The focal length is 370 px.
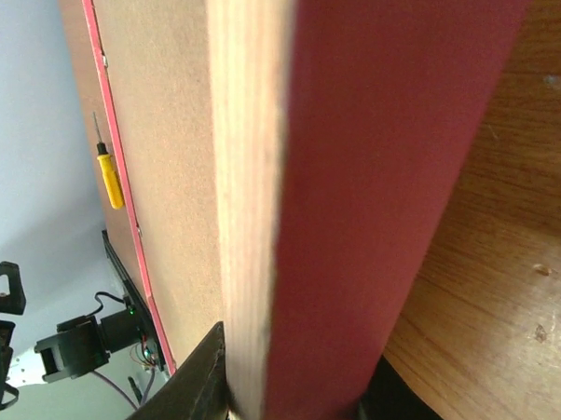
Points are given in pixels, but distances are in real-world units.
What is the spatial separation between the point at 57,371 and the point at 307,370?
63.9 centimetres

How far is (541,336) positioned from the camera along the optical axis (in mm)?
98

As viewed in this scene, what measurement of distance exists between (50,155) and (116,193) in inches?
13.40

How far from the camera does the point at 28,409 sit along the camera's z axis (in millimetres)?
800

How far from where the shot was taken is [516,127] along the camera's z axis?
0.090 meters

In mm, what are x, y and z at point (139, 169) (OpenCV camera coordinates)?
(-142, -41, 365)

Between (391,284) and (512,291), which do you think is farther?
(512,291)

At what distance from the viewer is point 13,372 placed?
1.824 ft

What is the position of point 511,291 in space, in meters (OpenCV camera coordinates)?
(0.065, 0.023, 0.101)

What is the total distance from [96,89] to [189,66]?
377mm

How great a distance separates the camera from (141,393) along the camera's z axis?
0.819 metres

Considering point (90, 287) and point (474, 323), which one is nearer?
point (474, 323)

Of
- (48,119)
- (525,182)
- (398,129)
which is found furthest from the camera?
(48,119)

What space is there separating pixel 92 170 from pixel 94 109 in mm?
284

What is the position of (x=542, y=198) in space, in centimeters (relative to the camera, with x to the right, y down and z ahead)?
(6.5, -0.3, 8.9)

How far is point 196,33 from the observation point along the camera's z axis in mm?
188

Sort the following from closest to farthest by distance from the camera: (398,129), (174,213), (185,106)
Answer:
(398,129) → (185,106) → (174,213)

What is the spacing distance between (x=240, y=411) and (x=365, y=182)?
57mm

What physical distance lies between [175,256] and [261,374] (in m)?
0.295

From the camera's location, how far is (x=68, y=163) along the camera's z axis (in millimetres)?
768

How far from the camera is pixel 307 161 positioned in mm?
42

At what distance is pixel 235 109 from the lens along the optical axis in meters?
0.046

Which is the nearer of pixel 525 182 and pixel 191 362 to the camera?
pixel 191 362
